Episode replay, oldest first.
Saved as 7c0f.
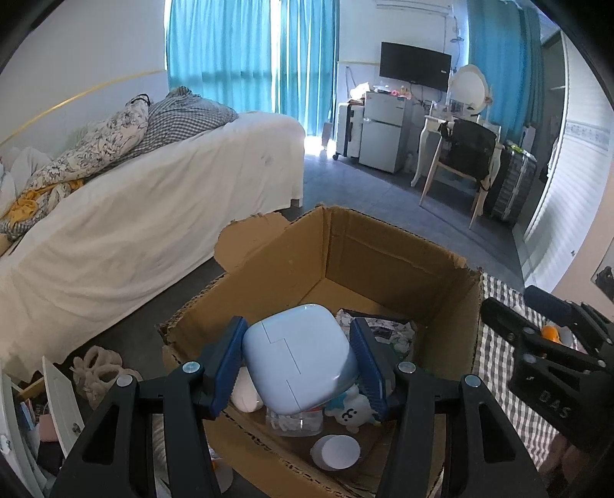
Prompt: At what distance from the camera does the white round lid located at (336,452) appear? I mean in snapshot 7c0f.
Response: 144 millimetres

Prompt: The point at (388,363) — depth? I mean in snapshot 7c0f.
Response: 75 millimetres

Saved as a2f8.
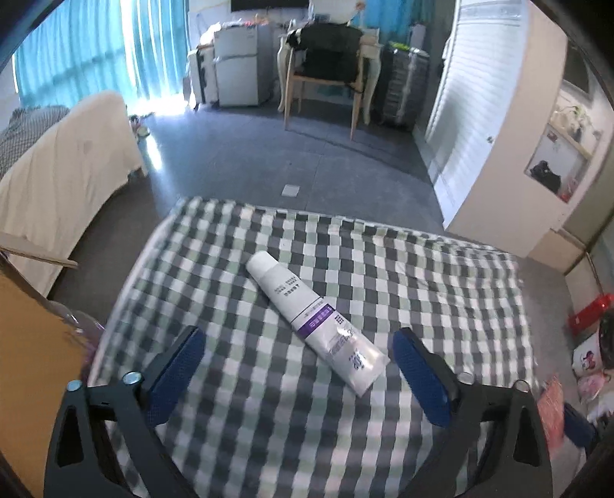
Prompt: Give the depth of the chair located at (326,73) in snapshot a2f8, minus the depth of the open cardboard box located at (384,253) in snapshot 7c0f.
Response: 700 millimetres

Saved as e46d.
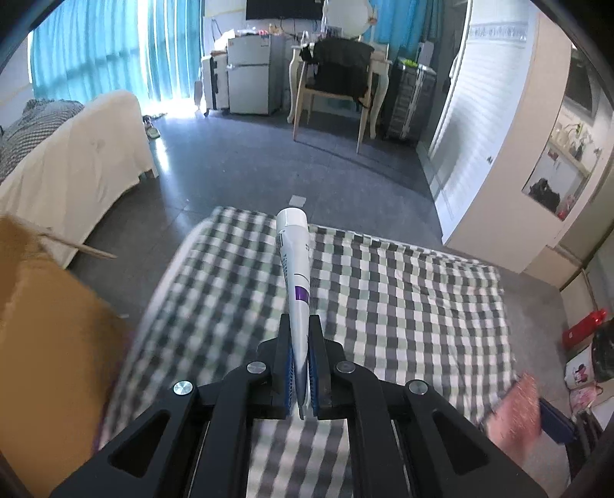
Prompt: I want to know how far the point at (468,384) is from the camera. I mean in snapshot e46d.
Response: 152 millimetres

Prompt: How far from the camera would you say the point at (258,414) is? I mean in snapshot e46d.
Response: 63 millimetres

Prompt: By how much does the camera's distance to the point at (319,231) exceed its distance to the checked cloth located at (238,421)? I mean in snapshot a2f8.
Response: 74 millimetres

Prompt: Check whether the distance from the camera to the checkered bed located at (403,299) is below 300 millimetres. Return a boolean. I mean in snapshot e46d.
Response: true

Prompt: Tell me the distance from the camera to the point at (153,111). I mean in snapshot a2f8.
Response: 1981 millimetres

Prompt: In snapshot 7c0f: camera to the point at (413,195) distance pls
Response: 1794 millimetres

